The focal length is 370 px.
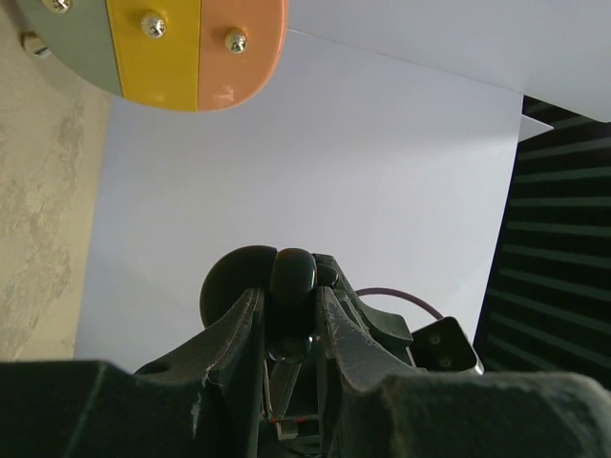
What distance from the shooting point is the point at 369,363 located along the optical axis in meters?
0.07

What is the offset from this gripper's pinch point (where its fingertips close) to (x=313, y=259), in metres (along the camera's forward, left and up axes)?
(0.006, -0.009, 0.014)

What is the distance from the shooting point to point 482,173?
920 millimetres

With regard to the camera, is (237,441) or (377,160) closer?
(237,441)

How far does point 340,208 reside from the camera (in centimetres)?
82.5

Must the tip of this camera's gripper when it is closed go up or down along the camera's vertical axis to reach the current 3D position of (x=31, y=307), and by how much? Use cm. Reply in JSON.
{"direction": "down", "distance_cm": 7.4}

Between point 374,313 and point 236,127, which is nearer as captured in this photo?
point 374,313

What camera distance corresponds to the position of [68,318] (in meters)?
0.61

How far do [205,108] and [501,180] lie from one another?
79.0cm

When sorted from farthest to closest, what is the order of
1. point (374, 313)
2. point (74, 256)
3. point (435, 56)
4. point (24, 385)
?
point (435, 56) → point (74, 256) → point (374, 313) → point (24, 385)

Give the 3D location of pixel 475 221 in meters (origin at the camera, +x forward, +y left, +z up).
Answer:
(0.927, -0.415, 0.026)

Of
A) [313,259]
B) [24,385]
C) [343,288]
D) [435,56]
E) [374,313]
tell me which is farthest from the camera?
[435,56]

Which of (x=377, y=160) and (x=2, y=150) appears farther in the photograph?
(x=377, y=160)

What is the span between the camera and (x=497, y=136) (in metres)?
0.92

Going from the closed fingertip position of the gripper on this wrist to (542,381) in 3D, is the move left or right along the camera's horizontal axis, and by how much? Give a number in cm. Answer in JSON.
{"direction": "right", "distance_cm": 2.9}

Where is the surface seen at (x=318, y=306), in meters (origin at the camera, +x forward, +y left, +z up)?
(0.119, -0.003, -0.024)

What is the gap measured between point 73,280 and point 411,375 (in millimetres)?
705

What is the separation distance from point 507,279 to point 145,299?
7.538 ft

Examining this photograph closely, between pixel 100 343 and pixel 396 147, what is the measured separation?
2.434 ft

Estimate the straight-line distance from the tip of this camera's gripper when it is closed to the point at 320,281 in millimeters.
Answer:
23

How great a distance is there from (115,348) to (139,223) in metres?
0.25

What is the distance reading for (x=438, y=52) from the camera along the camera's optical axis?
77.9 cm

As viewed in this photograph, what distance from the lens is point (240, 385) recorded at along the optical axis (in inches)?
3.46

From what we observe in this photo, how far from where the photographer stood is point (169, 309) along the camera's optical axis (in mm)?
737

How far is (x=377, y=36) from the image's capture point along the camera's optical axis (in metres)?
0.76

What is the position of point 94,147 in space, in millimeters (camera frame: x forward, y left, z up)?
(618, 362, 142)

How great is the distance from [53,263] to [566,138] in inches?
97.90
